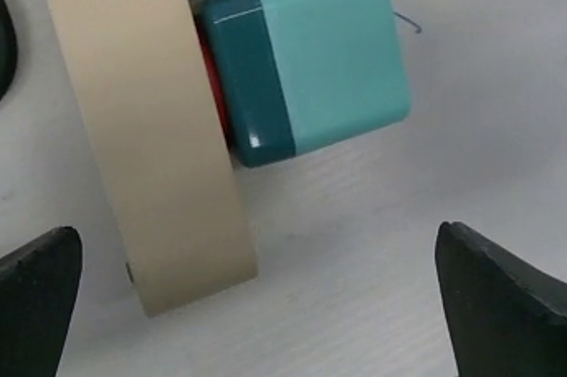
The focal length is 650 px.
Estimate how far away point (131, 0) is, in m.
0.134
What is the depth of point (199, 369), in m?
0.208
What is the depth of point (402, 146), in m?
0.219
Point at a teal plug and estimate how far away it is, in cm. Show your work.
Location: (308, 68)
Opposite edges: (215, 84), (398, 48)
Apparent size = √((398 - 215)² + (84 - 48)²) = 187 px
Physical size ≈ 4.5 cm
Distance from the camera = focal length · physical size / apparent size = 650 · 4.5 / 187 = 15.6 cm
